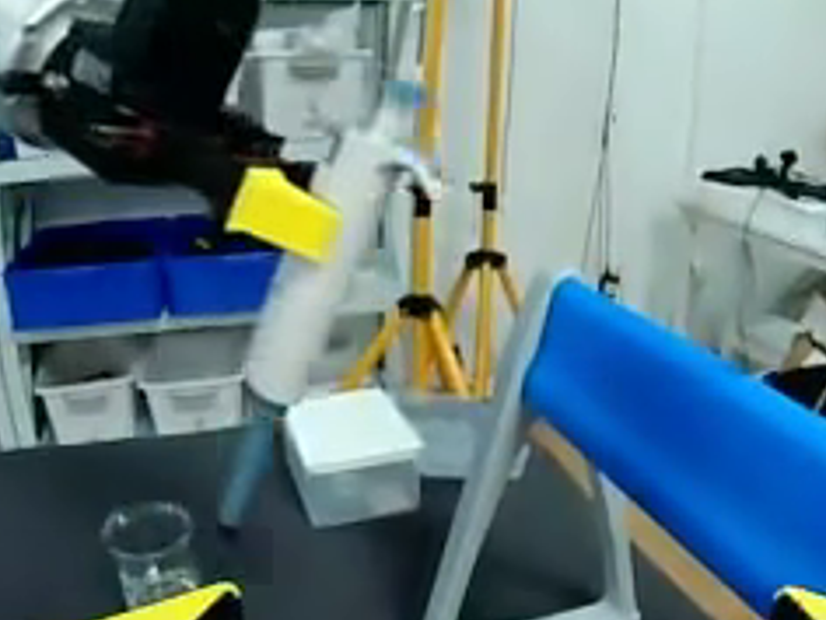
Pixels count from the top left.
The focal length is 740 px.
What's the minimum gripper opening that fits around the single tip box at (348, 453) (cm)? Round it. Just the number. 12
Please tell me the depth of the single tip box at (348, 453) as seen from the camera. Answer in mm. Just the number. 605
